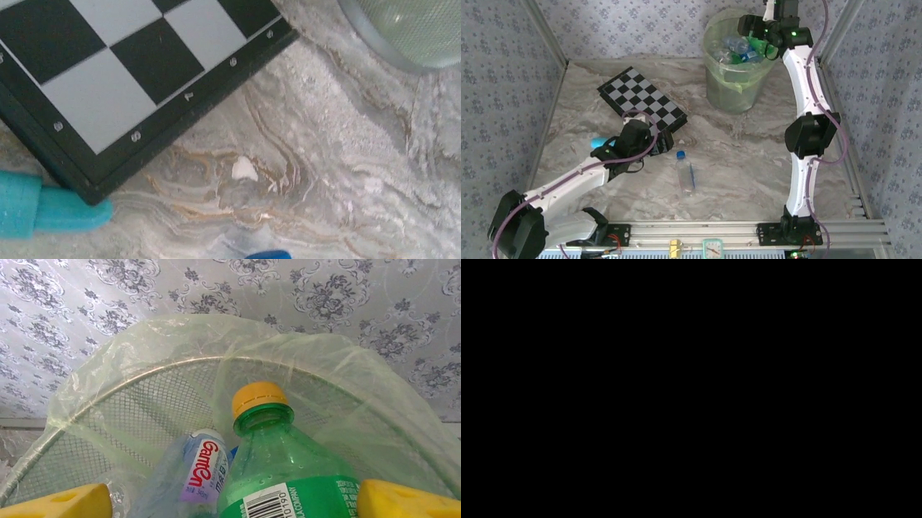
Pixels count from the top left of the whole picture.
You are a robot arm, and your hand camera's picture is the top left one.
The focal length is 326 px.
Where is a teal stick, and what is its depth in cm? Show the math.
Position in the image: (1, 203)
Opposite edges: (24, 239), (28, 174)
Apparent size = √((28 - 24)² + (239 - 174)²) = 65 px
True size ≈ 3.0 cm
Distance = focal length × true size / apparent size = 326 × 3.0 / 65 = 15.0 cm
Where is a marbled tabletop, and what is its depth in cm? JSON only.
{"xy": [339, 182], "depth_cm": 27.1}
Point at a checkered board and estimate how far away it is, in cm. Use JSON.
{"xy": [108, 50], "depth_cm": 16.8}
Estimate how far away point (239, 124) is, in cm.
24.2
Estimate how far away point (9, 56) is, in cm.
14.8
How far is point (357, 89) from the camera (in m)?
0.304
